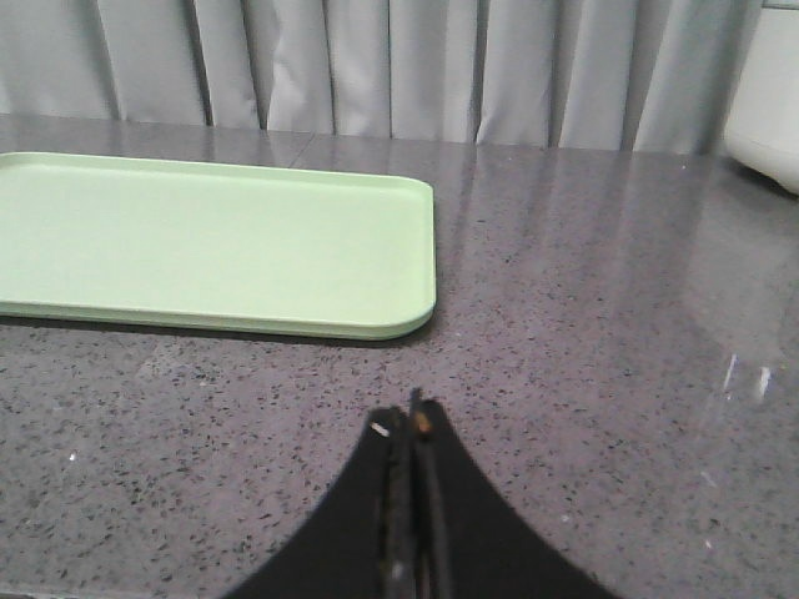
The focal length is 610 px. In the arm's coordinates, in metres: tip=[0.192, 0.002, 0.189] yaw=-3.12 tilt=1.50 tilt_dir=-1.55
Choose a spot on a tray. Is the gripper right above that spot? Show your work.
Tray: at (115, 240)
Going straight down, the gripper lands: below the image
Error right in the image ≈ -0.183 m
Error up in the image ≈ 0.282 m
Image right, in the arm's axes = (cos(yaw), sin(yaw)) = (cos(-3.12), sin(-3.12)) = (-1.000, -0.022)
Image up, in the arm's axes = (-sin(yaw), cos(yaw)) = (0.022, -1.000)
Move = error right × image right + error up × image up = -0.183 × (-1.000, -0.022) + 0.282 × (0.022, -1.000) = (0.189, -0.278) m
Goal = tip + move = (0.192, 0.002) + (0.189, -0.278) = (0.381, -0.276) m
Distance to move = √(0.189² + (-0.278)²) = 0.336 m
Lined up (within 0.02 m)? 0.336 ≥ 0.02, so no
